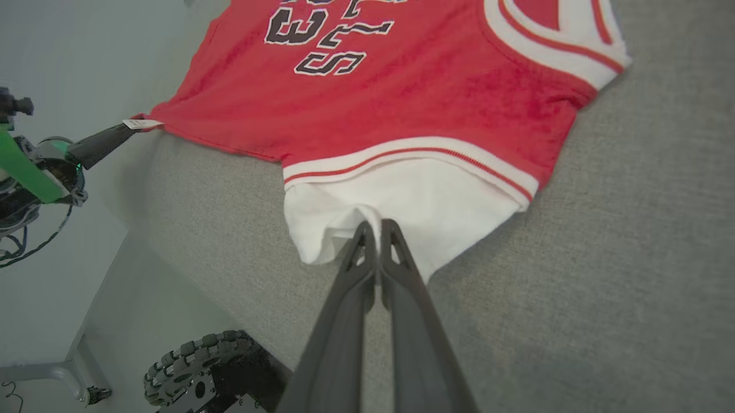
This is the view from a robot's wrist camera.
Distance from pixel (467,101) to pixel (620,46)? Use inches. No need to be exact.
3 inches
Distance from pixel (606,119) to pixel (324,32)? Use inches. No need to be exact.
9 inches
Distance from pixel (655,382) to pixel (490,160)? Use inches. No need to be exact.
5 inches
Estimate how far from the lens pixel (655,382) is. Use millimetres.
107 millimetres
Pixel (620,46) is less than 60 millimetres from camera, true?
No
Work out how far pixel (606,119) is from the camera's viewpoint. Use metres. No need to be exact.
0.14 metres
